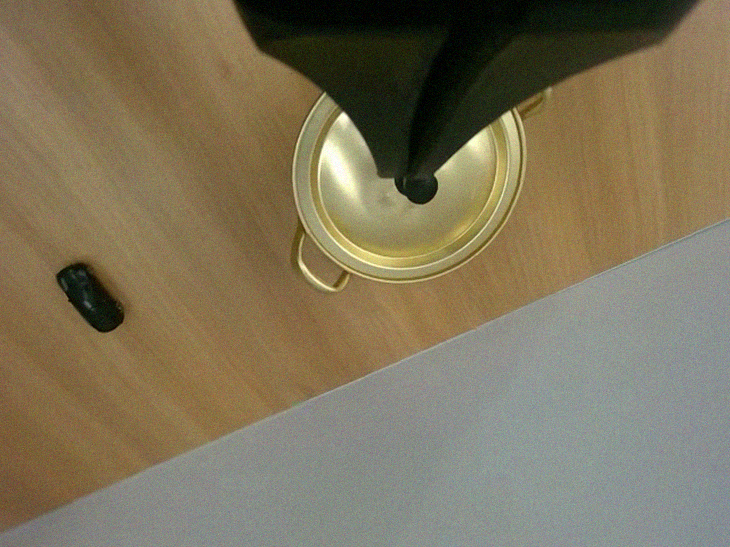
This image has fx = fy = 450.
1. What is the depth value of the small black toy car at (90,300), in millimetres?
382 mm
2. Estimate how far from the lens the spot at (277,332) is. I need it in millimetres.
444 mm
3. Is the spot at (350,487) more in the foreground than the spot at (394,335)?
Yes
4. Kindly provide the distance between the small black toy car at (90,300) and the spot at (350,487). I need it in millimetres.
276 mm
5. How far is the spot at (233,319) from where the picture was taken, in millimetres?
432 mm
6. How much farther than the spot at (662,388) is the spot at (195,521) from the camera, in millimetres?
90 mm
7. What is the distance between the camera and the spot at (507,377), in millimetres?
399 mm
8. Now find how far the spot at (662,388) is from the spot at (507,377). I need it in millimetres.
117 mm
